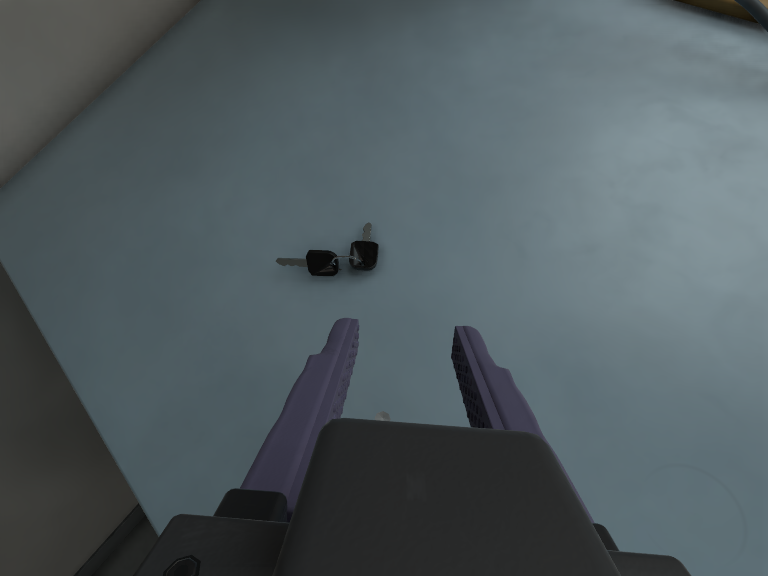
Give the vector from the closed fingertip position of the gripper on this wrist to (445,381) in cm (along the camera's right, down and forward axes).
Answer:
(3.3, 4.2, 7.9)

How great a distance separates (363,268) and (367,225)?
1.66 inches

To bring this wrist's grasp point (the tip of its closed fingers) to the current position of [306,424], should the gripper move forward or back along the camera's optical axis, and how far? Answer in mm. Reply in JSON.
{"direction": "back", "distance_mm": 75}

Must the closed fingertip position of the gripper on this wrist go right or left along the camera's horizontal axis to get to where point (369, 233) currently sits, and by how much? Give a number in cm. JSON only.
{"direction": "left", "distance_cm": 2.3}

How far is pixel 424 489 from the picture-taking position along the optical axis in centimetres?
3.8

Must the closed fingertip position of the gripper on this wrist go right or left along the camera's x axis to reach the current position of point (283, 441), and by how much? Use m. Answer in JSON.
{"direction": "left", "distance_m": 0.035}

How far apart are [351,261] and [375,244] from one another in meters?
0.025

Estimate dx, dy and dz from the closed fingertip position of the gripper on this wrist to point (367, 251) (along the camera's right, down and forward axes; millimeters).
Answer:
(-24, -54, 117)

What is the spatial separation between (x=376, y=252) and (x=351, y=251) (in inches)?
0.81

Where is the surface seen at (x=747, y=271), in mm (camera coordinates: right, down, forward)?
(238, -11, 227)

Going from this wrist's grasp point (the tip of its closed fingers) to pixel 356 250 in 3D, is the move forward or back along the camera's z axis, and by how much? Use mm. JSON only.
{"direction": "forward", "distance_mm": 117}

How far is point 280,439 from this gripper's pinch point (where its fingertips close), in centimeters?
8.9

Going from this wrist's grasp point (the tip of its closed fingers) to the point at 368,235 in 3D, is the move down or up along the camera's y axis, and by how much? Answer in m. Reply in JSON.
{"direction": "up", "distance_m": 0.068}

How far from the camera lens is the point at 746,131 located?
0.255 metres

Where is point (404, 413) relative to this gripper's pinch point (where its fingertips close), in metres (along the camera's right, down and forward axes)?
(0.004, 0.065, 0.078)

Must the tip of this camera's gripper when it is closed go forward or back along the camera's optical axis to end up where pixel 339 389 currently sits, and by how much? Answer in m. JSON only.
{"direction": "back", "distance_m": 0.054}

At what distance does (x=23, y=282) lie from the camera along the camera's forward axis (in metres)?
0.368

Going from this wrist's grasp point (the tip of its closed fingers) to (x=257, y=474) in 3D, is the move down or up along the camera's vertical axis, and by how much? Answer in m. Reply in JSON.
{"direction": "down", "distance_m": 0.017}

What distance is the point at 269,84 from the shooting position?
382mm

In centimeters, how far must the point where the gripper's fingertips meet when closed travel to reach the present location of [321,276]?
14.6
